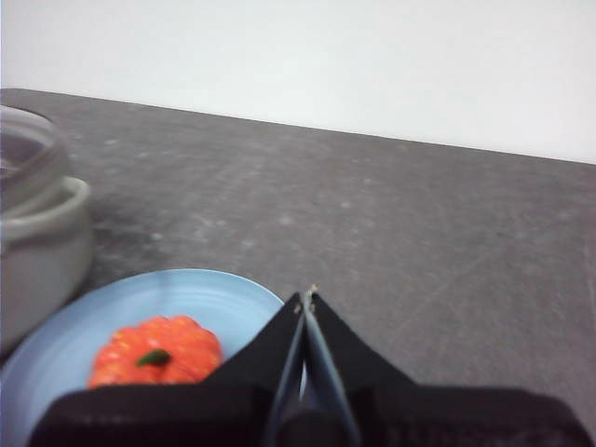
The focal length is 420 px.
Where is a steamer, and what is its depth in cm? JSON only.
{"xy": [37, 252], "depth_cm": 28.5}
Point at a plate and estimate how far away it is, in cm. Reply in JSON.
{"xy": [141, 302], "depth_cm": 35.8}
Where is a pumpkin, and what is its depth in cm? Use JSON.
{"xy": [156, 352], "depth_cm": 24.4}
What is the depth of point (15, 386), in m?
0.277
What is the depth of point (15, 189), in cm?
27.1
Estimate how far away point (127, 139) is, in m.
0.696
